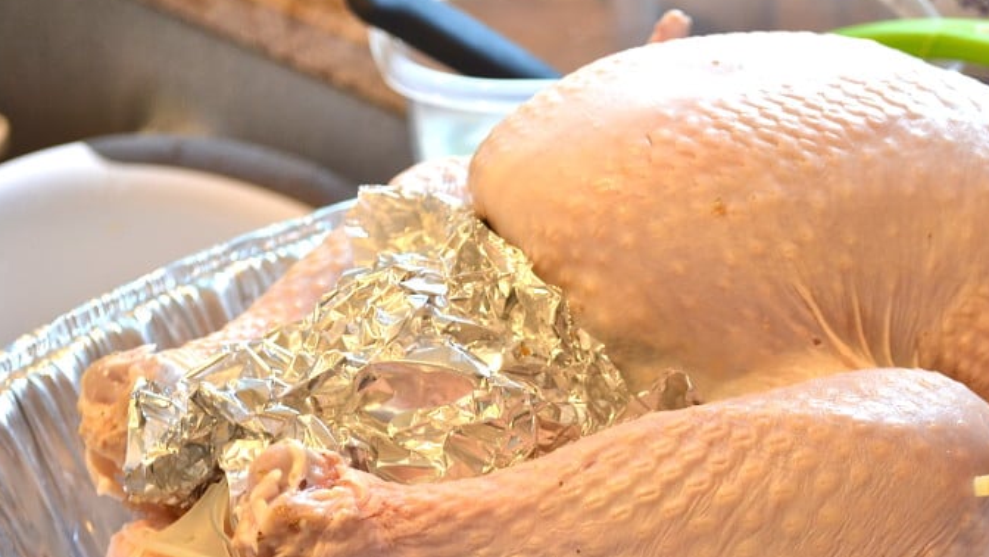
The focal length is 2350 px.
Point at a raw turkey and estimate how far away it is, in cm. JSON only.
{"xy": [761, 504], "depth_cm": 73.8}
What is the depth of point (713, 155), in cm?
77.6
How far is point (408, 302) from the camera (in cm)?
77.7
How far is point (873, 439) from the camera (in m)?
0.75
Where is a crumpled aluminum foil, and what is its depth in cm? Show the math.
Position in the image: (396, 364)
Edge pixels: (130, 428), (686, 377)
Size in the image = √((686 - 130)² + (428 - 377)²) = 558 px
True size ≈ 18.2 cm
Distance = focal length × true size / size in the image = 2350 × 18.2 / 558 = 76.6 cm
